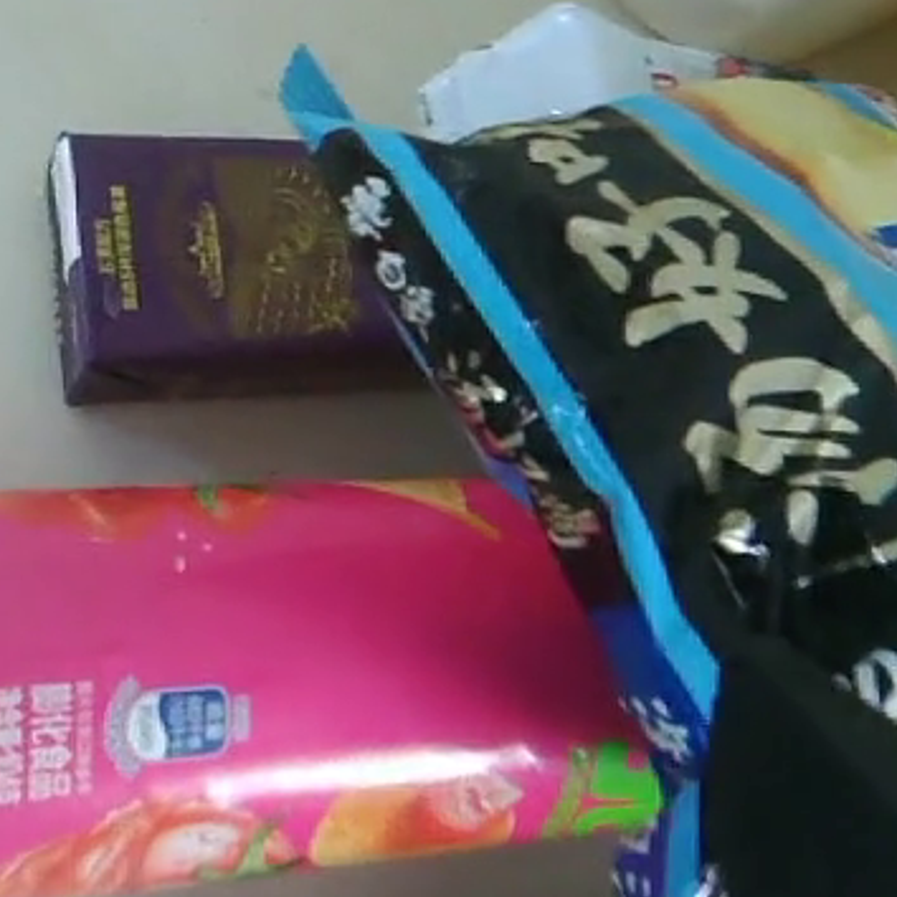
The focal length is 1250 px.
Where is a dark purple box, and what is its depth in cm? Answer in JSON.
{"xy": [206, 282], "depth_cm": 24.7}
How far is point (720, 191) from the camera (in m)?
0.177
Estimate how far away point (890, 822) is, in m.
0.088
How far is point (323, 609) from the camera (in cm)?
20.0
